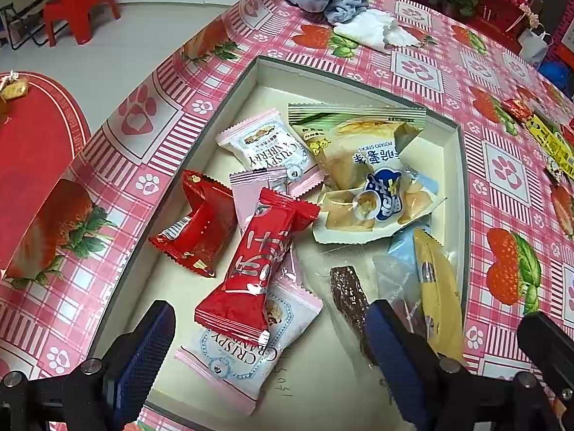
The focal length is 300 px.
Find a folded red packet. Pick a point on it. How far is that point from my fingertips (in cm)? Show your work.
Where the fingertips would meet: pixel (269, 304), depth ~ 13.1 cm
Folded red packet: pixel (199, 230), depth ~ 17.4 cm
Forward = object depth - fingertip depth = 17.4 - 13.1 = 4.3 cm
Right of the fingertips ~ -4.1 cm
Down from the fingertips ~ -3.2 cm
Straight-line distance = sqrt(forward**2 + right**2 + down**2) = sqrt(4.3**2 + (-4.1)**2 + (-3.2)**2) = 6.7 cm
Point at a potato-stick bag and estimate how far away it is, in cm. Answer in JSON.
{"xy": [375, 181], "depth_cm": 18.1}
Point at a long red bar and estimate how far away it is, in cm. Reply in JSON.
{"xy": [258, 269], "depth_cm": 15.1}
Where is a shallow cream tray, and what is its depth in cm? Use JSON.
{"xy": [199, 137], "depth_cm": 20.2}
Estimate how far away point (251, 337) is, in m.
0.141
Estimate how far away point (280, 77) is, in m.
0.266
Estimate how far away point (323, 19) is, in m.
0.369
